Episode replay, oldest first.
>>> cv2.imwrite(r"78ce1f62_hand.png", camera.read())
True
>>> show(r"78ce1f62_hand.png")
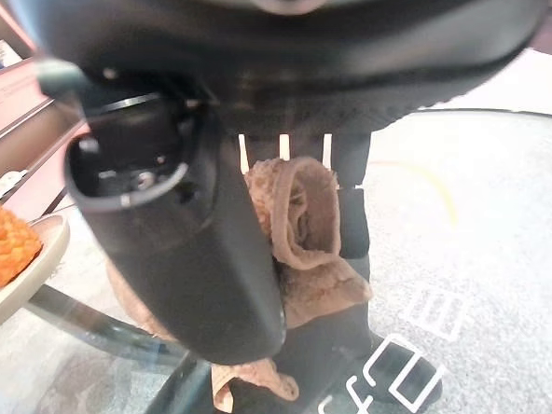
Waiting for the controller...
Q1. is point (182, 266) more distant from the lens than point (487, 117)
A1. no

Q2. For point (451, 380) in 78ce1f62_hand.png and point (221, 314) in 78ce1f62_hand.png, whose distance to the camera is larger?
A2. point (451, 380) in 78ce1f62_hand.png

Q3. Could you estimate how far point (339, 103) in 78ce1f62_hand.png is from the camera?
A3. 2.4 in

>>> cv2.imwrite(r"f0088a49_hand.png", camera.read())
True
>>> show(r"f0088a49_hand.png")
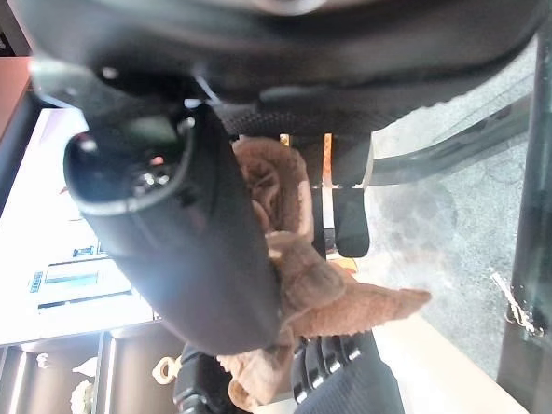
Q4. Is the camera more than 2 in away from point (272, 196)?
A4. yes

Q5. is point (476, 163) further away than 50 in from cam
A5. no

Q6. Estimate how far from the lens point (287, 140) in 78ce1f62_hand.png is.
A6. 3.5 in

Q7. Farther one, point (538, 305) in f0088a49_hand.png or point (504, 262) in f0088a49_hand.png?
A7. point (504, 262) in f0088a49_hand.png

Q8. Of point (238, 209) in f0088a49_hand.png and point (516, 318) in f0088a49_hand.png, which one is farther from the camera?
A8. point (516, 318) in f0088a49_hand.png

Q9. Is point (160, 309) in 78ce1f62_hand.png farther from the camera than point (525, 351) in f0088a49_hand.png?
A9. no

